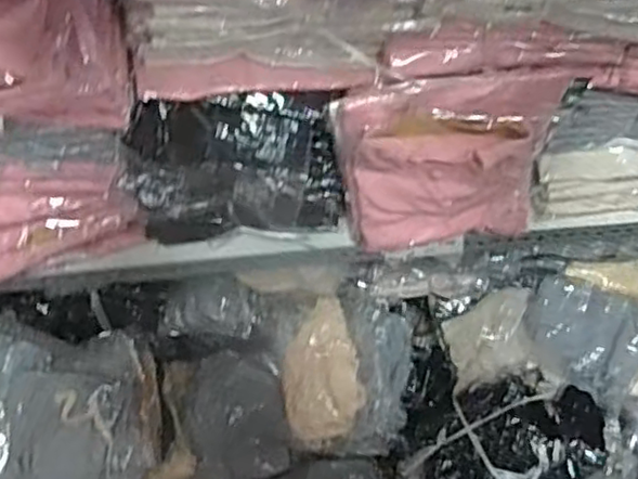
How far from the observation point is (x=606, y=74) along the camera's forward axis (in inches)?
28.31

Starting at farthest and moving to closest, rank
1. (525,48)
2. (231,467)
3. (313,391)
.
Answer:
(231,467)
(313,391)
(525,48)

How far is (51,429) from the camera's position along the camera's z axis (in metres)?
1.166

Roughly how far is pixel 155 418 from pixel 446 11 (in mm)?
892

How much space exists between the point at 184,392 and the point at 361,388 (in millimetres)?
371

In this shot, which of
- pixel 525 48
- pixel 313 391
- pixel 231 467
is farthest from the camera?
pixel 231 467

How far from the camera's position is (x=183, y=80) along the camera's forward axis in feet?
2.193

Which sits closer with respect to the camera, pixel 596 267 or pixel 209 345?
pixel 596 267

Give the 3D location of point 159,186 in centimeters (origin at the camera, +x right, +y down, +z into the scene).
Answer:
(-15.9, -5.2, 73.5)

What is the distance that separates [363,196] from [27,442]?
30.51 inches

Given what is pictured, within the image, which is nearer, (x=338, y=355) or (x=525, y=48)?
(x=525, y=48)

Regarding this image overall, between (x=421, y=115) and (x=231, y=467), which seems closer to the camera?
(x=421, y=115)

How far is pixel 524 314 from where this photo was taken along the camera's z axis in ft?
4.141

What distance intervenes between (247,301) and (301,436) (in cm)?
24.6

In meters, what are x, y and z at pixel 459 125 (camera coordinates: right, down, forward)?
(0.136, -0.109, 0.677)

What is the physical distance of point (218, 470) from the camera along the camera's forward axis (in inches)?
50.71

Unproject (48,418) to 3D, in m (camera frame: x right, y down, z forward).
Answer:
(-0.441, 0.295, 1.172)

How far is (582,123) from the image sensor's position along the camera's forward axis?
2.598 ft

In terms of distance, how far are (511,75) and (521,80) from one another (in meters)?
0.013

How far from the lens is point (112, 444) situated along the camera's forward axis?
3.791ft

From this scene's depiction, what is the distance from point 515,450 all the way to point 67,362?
0.781 m

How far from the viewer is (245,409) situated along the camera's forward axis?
1.290 meters

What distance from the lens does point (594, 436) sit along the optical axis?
116.7 centimetres
